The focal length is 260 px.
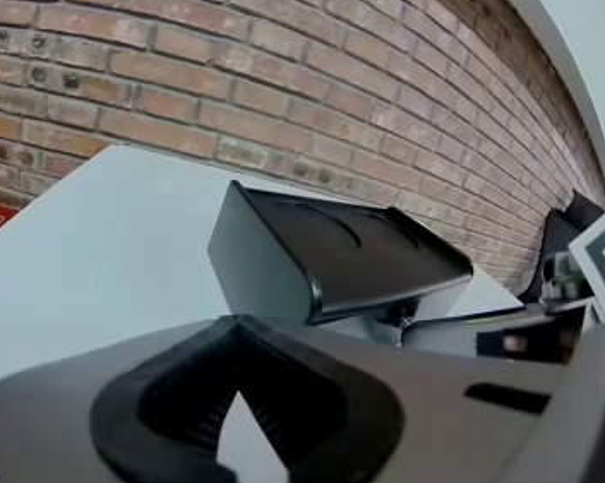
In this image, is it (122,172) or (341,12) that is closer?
(122,172)

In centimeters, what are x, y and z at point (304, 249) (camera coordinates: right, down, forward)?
(0.1, 0.5, 18.4)

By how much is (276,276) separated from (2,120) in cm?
61.6

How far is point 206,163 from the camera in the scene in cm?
46.6

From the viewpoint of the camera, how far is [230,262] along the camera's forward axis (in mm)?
202

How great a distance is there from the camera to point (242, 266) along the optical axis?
0.184 metres

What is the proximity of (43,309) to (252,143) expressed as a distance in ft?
1.453

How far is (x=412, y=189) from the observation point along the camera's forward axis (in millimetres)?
692

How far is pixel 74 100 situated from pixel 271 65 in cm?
38.6

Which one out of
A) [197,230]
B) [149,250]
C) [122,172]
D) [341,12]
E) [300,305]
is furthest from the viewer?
[341,12]

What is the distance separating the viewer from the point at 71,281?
14.2cm

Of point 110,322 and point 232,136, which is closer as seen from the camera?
point 110,322

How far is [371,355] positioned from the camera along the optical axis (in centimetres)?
8.5

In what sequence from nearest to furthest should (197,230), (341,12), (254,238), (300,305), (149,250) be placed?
(300,305) < (254,238) < (149,250) < (197,230) < (341,12)

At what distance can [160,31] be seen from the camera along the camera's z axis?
30.0cm

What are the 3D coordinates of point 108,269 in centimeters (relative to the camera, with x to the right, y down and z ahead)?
(-15.0, 3.0, 17.1)

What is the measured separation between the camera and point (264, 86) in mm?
424

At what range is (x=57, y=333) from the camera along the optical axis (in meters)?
0.113

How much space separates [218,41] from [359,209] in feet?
1.219

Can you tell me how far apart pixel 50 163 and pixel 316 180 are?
57.8 centimetres

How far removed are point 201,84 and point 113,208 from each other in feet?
0.961

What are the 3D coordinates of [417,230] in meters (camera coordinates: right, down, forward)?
(0.142, -0.010, 0.326)

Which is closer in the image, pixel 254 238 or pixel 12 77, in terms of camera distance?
pixel 254 238
